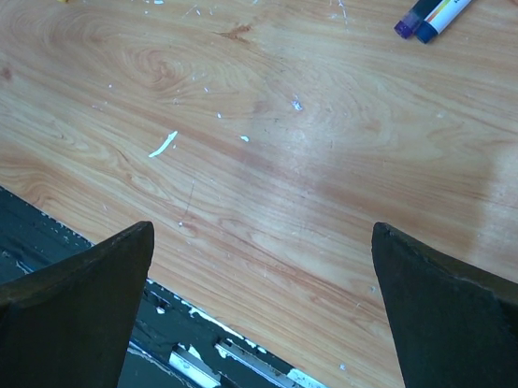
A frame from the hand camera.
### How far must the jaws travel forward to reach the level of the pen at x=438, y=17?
Something like 102 millimetres.

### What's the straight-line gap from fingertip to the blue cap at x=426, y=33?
140 millimetres in a straight line.

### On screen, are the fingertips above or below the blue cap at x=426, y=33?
In the frame, the fingertips are below the blue cap at x=426, y=33.

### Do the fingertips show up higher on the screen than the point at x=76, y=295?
Yes.

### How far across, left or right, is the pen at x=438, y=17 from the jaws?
Close to 95 millimetres right.

